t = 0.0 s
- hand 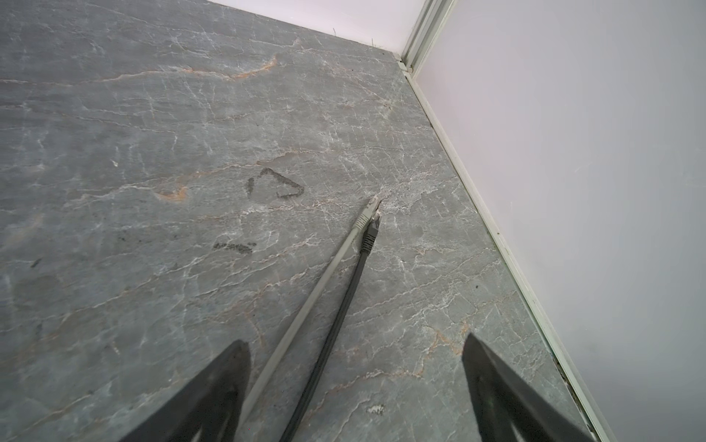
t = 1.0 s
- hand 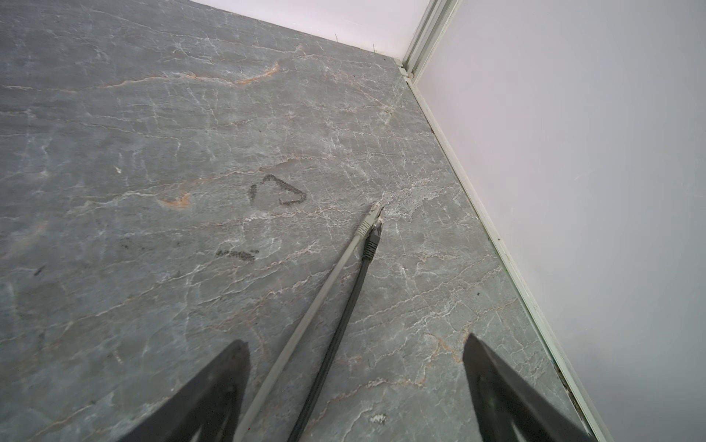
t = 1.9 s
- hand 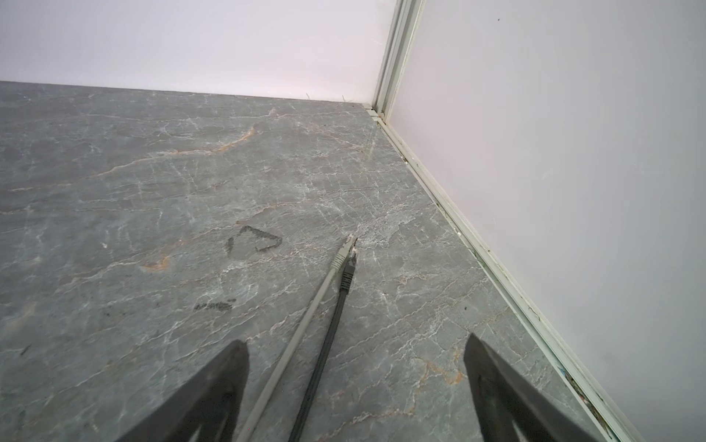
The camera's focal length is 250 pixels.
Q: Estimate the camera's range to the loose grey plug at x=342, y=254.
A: 0.235m
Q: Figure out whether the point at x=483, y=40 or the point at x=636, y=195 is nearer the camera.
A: the point at x=636, y=195
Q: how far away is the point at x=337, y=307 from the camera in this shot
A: 0.206m
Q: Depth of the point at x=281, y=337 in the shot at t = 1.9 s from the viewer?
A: 0.188m
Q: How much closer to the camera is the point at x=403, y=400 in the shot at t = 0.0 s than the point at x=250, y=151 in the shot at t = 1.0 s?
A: 0.065m
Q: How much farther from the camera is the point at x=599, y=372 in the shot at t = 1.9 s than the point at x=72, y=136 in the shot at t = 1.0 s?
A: 0.072m
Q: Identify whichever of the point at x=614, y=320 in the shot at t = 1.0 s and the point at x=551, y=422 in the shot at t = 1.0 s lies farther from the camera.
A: the point at x=614, y=320 in the shot at t = 1.0 s
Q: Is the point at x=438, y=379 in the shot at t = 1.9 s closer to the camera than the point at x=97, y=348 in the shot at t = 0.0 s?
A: no
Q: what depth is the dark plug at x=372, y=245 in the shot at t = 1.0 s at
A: 0.215m
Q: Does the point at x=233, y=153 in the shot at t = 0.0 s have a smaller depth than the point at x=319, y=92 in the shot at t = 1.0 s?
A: yes
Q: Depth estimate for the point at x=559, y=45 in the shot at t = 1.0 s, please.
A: 0.288m
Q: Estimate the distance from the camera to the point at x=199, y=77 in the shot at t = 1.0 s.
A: 0.262m
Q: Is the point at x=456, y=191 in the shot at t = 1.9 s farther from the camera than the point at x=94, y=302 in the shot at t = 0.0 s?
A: yes
